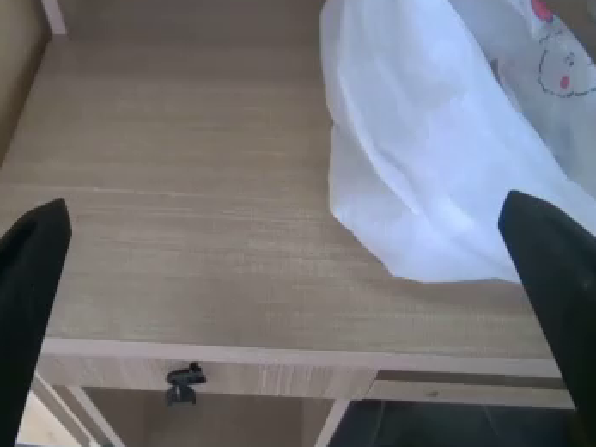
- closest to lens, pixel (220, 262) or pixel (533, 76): Pixel (220, 262).
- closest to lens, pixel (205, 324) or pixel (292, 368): Pixel (205, 324).
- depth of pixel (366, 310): 39.9 cm.
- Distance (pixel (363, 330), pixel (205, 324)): 10.6 cm.
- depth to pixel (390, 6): 39.9 cm.
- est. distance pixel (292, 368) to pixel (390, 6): 26.9 cm.
